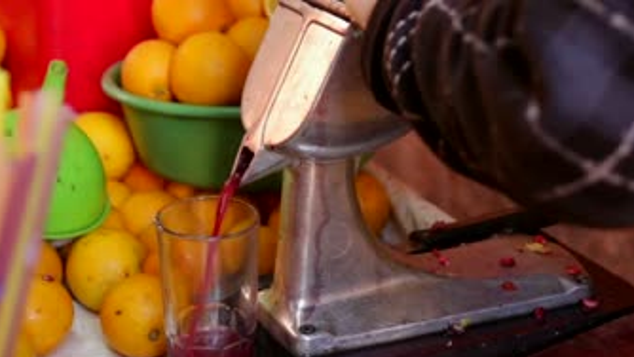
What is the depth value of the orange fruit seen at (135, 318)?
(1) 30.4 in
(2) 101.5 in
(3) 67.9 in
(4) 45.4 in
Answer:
4
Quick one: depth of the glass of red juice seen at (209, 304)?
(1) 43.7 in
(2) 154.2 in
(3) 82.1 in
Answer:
1
